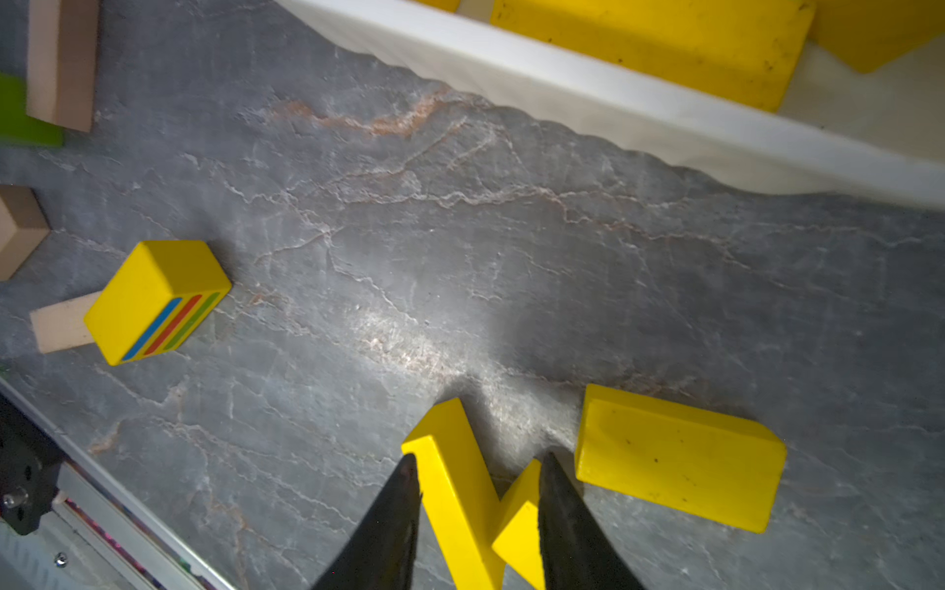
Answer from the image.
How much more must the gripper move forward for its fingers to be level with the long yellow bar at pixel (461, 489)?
14 millimeters
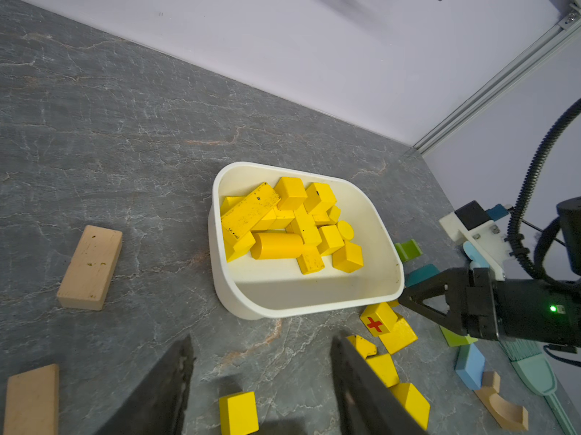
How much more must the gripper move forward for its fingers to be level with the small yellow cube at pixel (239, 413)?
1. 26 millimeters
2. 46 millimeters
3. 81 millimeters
2
